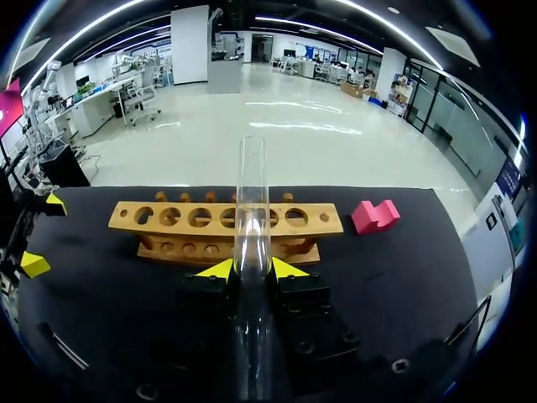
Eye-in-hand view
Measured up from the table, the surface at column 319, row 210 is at three inches.
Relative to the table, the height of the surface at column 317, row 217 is three inches.
